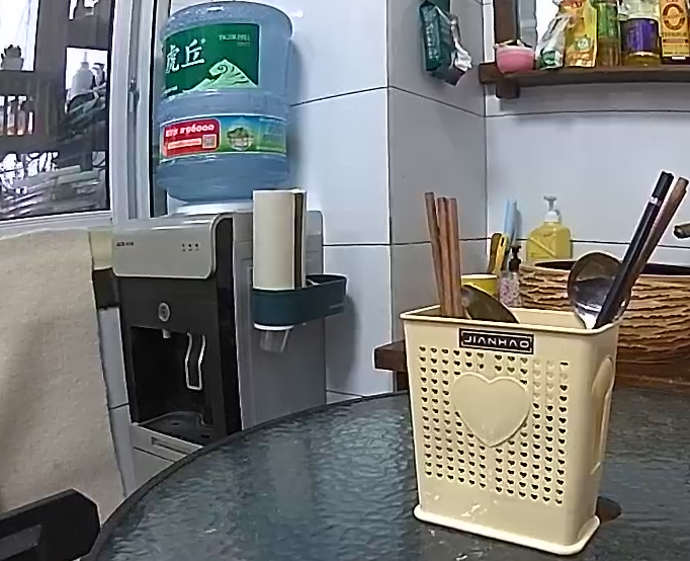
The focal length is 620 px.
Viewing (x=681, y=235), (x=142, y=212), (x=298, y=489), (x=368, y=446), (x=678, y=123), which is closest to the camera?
(x=298, y=489)

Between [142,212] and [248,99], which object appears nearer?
[248,99]

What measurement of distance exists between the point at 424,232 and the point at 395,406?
0.571m

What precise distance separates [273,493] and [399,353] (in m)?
0.598

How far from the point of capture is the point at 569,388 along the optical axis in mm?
361

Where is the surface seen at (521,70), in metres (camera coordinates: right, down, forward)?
(0.369, -0.476, 1.288)

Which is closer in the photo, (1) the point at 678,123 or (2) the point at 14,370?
(2) the point at 14,370

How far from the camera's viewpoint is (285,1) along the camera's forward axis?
49.89 inches

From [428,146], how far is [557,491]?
973mm

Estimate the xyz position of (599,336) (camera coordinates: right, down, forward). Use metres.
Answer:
(0.155, 0.031, 0.359)

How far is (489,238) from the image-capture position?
1464mm

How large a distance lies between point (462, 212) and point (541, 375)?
103.1 cm

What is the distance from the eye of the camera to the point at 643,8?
1.120m

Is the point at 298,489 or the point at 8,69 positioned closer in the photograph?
the point at 298,489

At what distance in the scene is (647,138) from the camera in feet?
3.985

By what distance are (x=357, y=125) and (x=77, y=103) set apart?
616mm

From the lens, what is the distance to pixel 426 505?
441 mm

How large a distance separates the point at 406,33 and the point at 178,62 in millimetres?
436

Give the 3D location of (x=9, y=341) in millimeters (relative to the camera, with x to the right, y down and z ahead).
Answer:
(-637, 86, 1056)

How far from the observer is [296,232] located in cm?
104.2

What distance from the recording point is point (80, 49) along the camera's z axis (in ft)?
4.029

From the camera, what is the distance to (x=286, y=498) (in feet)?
1.640

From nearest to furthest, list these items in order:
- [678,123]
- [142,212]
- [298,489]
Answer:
[298,489] → [678,123] → [142,212]
